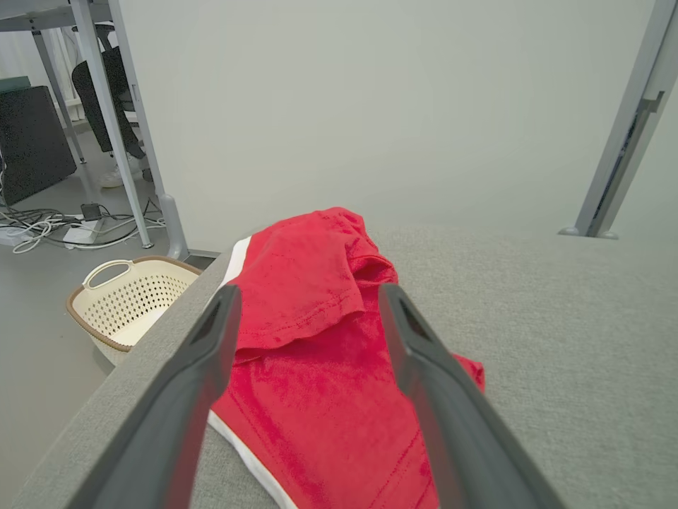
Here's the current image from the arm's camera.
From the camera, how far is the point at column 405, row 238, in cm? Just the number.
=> 42.8
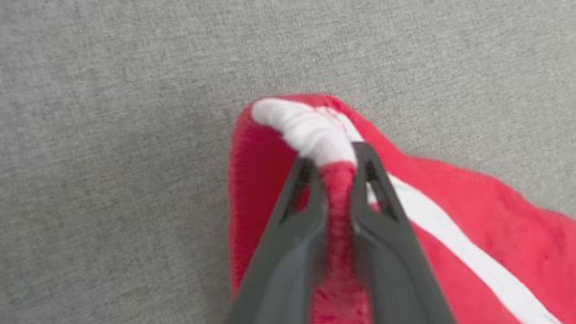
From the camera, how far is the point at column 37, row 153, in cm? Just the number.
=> 13.8
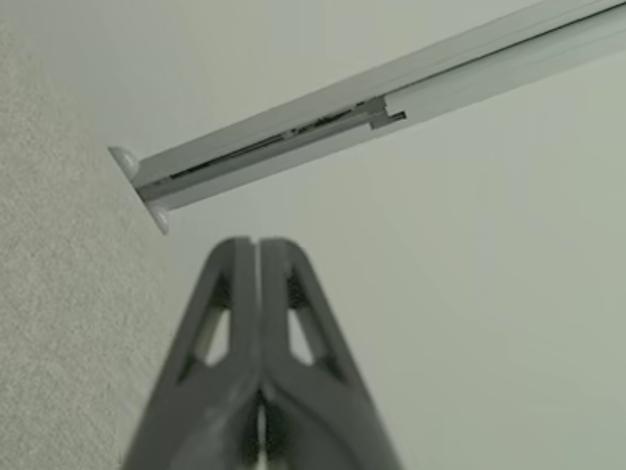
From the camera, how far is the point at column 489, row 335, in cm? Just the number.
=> 91.0
